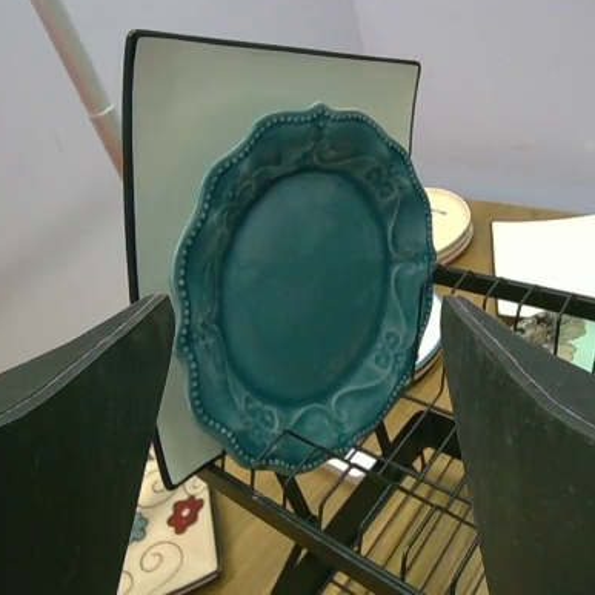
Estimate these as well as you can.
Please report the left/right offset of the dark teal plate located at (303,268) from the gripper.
Left by 0.8 cm.

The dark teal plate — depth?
33.7 cm.

